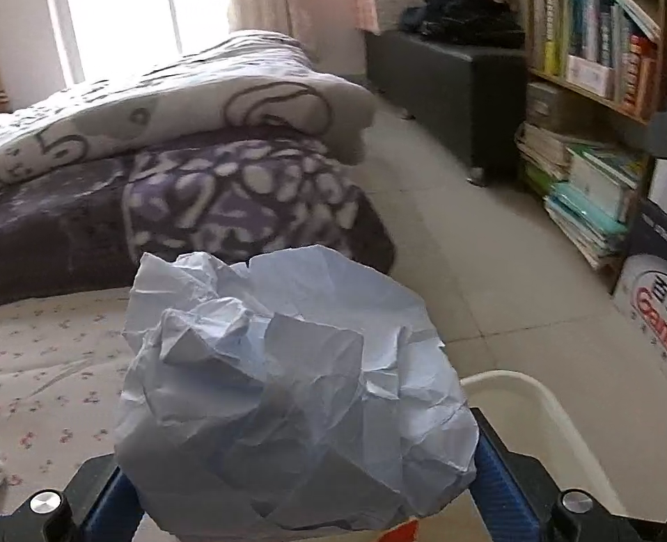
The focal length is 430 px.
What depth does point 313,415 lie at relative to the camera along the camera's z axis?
80 mm

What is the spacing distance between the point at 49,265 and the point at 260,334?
1.712 feet

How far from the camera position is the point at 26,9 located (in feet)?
5.739

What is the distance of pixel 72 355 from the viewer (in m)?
0.362

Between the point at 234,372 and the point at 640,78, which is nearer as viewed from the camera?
the point at 234,372

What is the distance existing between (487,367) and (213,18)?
7.781ft

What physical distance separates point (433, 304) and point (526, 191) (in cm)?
59.7

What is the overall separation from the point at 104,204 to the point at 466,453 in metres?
0.504

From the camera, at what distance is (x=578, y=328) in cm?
70.7

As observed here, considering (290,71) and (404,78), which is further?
(404,78)

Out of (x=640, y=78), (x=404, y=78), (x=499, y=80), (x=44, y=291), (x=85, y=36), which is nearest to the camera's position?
(x=44, y=291)

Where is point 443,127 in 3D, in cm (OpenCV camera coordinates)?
(35.6, -46.8, 131.3)

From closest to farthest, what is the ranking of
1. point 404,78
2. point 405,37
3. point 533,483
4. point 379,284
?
point 533,483
point 379,284
point 405,37
point 404,78

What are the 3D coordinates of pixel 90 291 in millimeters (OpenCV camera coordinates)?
(-295, 21, 464)

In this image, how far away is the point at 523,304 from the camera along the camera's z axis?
0.775 metres

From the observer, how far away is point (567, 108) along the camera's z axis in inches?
34.78

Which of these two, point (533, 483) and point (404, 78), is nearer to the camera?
point (533, 483)

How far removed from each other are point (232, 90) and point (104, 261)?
0.946 feet

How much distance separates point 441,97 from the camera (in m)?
1.249

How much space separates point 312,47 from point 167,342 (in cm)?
243.2

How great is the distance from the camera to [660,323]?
1.973 ft

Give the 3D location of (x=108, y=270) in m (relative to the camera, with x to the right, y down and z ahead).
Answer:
(-0.278, -0.005, 0.481)

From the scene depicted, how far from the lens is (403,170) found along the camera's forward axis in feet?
4.383
